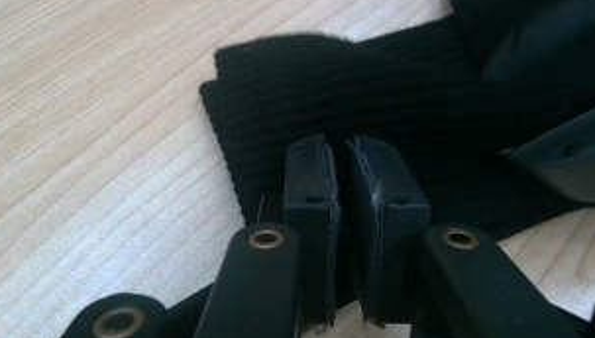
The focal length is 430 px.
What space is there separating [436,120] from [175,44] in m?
0.093

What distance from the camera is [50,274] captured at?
0.117 meters

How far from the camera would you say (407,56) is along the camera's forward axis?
5.21 inches

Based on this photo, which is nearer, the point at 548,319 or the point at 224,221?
the point at 548,319

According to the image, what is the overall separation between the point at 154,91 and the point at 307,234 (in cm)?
9.0

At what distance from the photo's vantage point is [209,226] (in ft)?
0.393

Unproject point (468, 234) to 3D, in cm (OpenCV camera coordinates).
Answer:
(2.8, 1.1, 7.0)

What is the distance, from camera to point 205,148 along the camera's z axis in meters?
0.130

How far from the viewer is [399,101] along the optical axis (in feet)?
0.341

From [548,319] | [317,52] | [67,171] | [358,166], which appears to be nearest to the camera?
[548,319]

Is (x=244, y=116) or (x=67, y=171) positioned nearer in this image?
(x=244, y=116)

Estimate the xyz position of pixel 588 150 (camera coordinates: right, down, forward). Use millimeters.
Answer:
(54, -3, 78)

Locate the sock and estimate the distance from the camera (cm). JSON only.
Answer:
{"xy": [393, 109], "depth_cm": 10.3}

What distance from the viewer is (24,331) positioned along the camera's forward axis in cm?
11.1

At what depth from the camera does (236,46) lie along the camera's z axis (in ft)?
0.378

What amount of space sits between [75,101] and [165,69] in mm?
31

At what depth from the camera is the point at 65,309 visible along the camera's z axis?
113 millimetres

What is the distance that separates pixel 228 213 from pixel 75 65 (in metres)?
0.078
